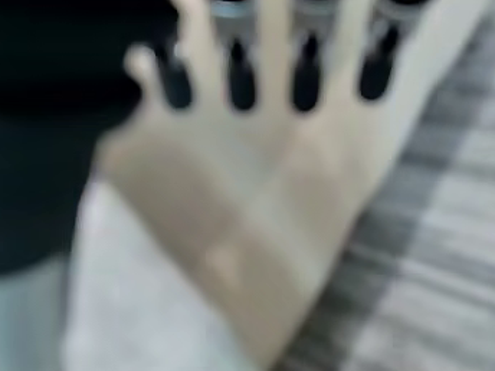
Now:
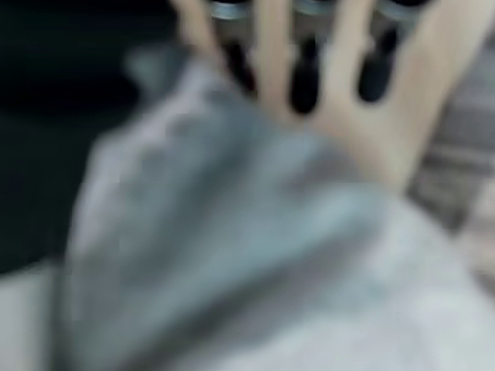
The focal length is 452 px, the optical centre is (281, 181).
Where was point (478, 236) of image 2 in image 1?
[379, 331]
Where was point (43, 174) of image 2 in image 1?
on the gripper
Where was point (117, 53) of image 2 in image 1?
on the gripper
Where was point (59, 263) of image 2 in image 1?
on the gripper
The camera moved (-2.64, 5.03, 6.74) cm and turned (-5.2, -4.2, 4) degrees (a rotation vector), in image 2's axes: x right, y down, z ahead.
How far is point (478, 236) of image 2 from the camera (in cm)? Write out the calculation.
In image 1: (379, 331)
Lens distortion: small
Corrected for the turn = (379, 331) rotated by (5.2, 4.2, -4) degrees = (420, 281)
Shift in x = 420 − 478 = -58 px
Pixels from centre = 420 − 281 = 139 px
Depth = (focal length × move right − pixels from centre × move ahead) ÷ shift = (452 × (-2.64) − 139 × 6.74) ÷ (-58) = (-1193.28 − 936.86) ÷ (-58) = -2130.14 ÷ (-58) = 36.7 cm
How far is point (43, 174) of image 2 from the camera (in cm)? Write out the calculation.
In image 1: it moves with the camera, so can't triangulate
Depth ≈ 7.2 cm
